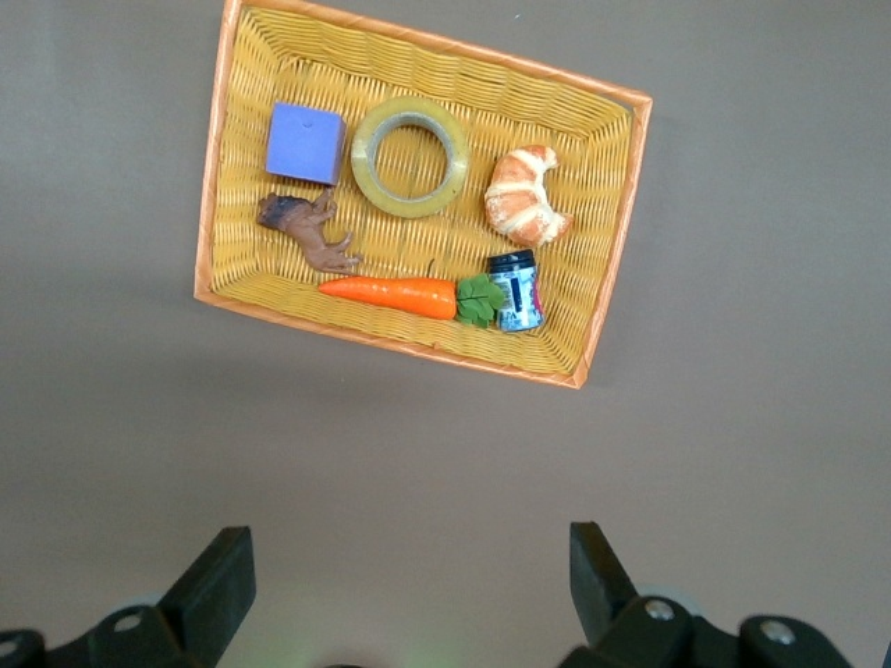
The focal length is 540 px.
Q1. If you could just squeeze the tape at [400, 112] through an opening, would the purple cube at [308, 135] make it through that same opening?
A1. yes

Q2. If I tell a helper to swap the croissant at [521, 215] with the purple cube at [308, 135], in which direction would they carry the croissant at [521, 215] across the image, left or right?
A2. left

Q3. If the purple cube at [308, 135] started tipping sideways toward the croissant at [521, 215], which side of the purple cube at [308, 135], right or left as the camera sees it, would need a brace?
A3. right

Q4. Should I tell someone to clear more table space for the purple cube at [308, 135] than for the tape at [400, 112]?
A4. no

